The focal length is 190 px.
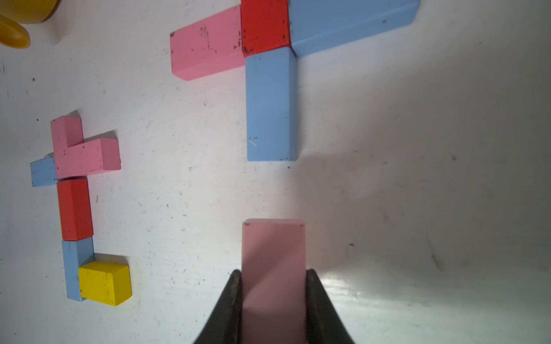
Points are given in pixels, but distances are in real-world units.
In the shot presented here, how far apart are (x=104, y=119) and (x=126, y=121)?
3.6 centimetres

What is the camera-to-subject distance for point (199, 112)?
15.2 cm

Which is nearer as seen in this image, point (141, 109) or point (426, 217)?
point (426, 217)

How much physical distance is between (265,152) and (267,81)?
39 millimetres

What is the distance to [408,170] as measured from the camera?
102 mm

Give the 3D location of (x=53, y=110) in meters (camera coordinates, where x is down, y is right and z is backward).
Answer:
(-0.068, -0.271, -0.237)

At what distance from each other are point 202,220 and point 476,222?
16.7 centimetres

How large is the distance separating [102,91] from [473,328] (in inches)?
12.91

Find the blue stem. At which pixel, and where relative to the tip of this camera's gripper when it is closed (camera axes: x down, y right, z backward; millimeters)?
[271,104], offset (-86, -2, -18)

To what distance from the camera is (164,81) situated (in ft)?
0.539

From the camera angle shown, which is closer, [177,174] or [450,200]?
[450,200]

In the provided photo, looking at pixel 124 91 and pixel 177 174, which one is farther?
pixel 124 91

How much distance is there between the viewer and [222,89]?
5.63 inches

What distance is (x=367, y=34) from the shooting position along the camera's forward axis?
103 mm

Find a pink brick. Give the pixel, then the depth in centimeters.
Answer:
(272, 250), 8.4 centimeters

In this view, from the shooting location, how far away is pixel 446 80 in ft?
0.309

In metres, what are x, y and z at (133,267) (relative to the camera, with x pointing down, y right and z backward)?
(0.090, -0.139, -0.191)

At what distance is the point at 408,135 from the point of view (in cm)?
10.1

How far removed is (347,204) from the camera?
113 mm
